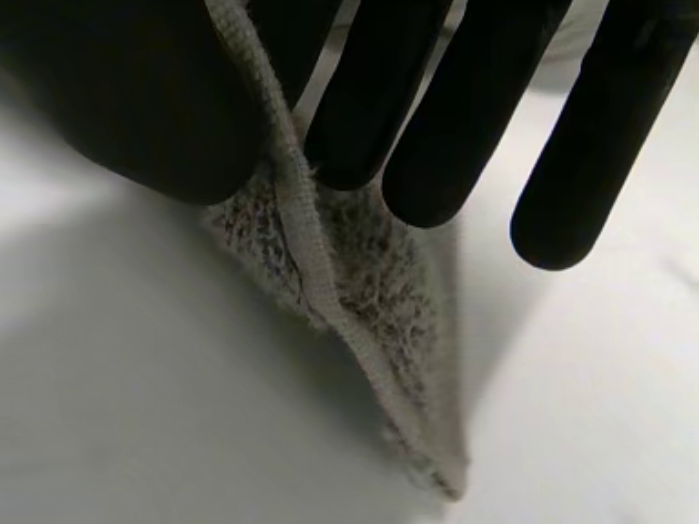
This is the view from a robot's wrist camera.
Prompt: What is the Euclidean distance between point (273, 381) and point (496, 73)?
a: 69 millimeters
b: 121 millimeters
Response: a

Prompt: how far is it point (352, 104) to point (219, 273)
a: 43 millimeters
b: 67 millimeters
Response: a

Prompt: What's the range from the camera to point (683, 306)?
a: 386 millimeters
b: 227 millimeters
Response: b

